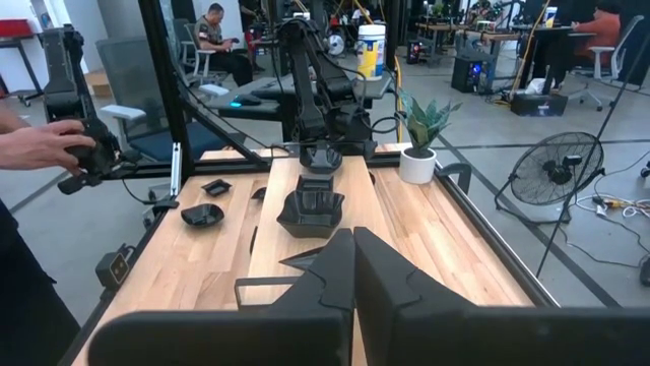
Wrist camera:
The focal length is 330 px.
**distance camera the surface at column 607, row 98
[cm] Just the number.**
445.9

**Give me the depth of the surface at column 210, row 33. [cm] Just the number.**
441.2

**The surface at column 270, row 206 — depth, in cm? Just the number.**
55.0

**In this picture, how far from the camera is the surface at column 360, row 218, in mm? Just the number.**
517

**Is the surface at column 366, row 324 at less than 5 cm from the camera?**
No

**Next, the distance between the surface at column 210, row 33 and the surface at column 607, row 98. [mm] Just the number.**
5484

